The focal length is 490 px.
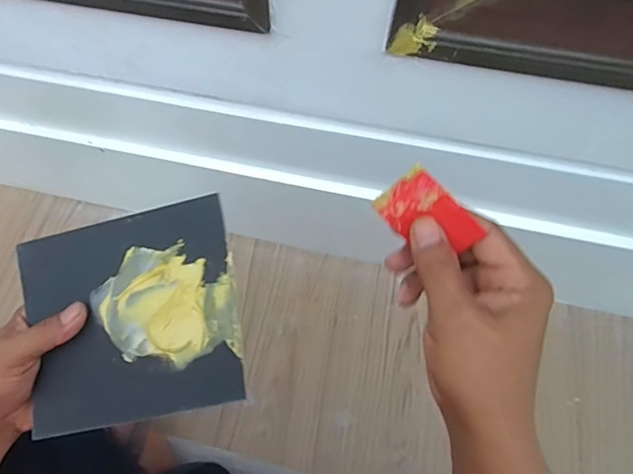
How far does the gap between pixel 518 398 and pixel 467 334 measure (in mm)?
46

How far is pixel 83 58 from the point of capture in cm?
49.2

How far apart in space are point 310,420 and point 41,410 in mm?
377

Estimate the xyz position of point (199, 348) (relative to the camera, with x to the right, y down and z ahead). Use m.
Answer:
(-0.085, 0.081, 0.353)

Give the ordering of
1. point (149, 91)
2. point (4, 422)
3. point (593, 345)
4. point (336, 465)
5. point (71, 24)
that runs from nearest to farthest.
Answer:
point (4, 422)
point (71, 24)
point (149, 91)
point (336, 465)
point (593, 345)

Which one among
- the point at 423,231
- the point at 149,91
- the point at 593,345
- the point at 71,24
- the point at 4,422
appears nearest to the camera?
the point at 423,231

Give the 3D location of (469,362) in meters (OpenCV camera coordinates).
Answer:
(0.082, 0.068, 0.274)

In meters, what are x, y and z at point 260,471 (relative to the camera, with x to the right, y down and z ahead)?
(-0.072, 0.300, 0.629)

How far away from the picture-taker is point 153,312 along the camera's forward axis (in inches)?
14.25

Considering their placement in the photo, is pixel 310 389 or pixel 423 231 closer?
pixel 423 231

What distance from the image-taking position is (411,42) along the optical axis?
1.281 feet

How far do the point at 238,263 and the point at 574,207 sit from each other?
1.469 feet

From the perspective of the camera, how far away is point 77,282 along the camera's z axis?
1.222 feet

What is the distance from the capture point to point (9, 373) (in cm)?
33.8

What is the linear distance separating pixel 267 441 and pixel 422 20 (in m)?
0.526

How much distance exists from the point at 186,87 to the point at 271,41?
13.0 cm

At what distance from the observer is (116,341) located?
1.186 feet

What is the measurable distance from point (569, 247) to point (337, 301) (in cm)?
33.3

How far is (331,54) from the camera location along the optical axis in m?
0.421

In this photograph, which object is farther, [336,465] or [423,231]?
[336,465]

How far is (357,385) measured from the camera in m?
0.680

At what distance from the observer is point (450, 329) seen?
0.907 ft

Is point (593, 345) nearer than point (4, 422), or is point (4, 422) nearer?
point (4, 422)
